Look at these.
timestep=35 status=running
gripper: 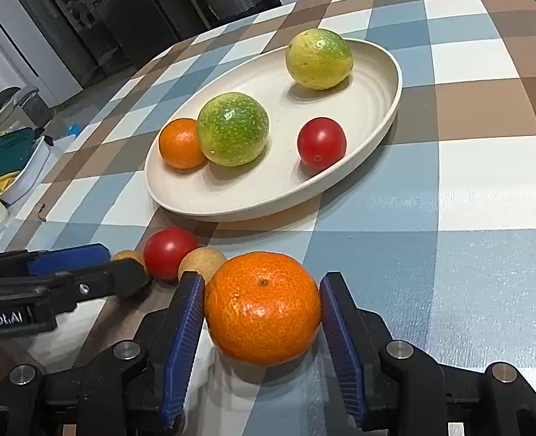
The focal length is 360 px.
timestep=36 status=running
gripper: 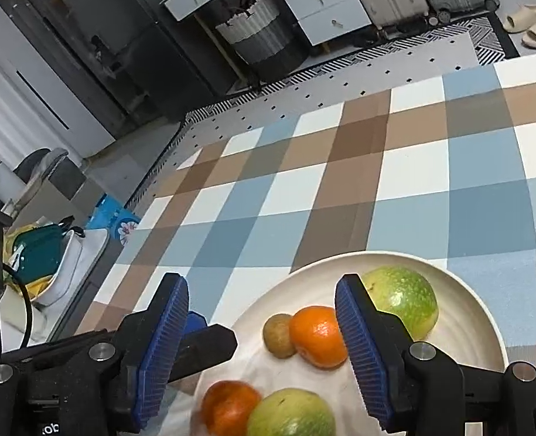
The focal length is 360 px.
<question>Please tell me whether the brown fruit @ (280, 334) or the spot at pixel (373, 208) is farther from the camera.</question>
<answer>I'd go with the spot at pixel (373, 208).</answer>
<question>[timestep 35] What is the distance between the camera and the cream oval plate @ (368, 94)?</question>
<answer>Roughly 242 mm from the viewpoint.</answer>
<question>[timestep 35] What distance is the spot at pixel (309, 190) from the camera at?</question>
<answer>Roughly 180 mm from the viewpoint.</answer>
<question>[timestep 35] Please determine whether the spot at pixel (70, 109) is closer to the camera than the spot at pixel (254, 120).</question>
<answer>no</answer>
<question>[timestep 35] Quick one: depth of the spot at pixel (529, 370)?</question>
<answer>The camera is 100 mm from the spot at pixel (529, 370).</answer>
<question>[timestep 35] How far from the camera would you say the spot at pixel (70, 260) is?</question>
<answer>212 mm.</answer>
